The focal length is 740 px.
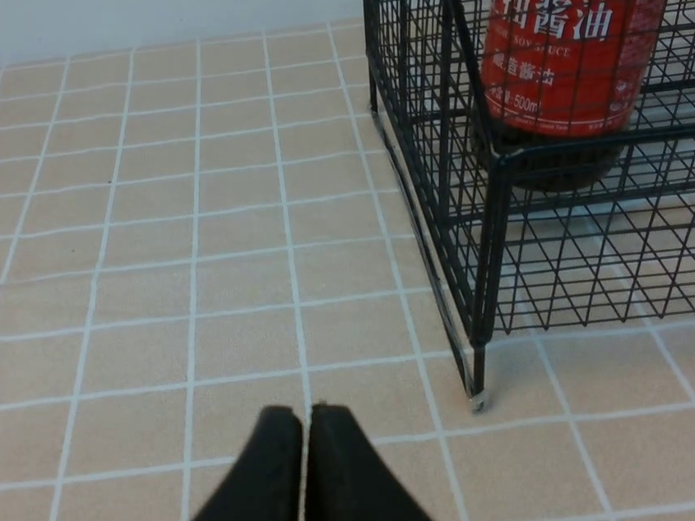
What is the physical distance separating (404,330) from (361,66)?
0.829ft

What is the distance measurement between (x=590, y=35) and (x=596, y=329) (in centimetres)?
12.2

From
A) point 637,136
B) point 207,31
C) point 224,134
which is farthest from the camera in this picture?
point 207,31

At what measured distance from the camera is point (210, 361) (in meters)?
0.320

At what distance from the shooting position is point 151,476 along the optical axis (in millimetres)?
277

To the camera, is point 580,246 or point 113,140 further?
point 113,140

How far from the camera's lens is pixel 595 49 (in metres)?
0.278

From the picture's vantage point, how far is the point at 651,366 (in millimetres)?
310

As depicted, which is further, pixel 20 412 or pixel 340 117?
pixel 340 117

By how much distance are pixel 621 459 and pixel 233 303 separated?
0.175m

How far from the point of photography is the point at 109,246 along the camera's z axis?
0.383m

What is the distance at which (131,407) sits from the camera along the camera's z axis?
30.2 cm

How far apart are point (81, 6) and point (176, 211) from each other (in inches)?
9.09

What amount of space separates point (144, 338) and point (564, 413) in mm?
181

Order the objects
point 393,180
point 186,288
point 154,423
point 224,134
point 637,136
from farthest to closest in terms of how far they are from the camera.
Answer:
point 224,134
point 393,180
point 186,288
point 154,423
point 637,136

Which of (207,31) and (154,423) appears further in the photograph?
(207,31)

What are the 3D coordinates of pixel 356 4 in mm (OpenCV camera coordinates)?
(6, -194, 570)

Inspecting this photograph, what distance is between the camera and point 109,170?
0.438 m

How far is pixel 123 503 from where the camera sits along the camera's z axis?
269 mm

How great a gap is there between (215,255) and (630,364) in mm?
197

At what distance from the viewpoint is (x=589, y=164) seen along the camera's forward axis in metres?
0.294

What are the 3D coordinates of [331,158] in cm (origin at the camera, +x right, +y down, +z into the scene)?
(-1.0, -6.0, 43.6)

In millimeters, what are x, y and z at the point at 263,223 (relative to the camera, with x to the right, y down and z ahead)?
(-44, -20, 392)
